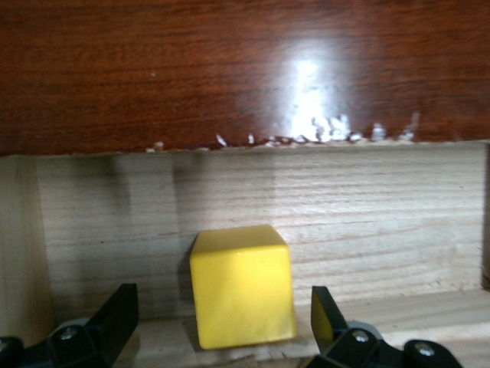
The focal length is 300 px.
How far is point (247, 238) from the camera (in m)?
0.164
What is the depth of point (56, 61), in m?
0.096
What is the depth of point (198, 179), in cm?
18.8
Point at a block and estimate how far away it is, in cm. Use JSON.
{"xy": [240, 264], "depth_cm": 14.6}
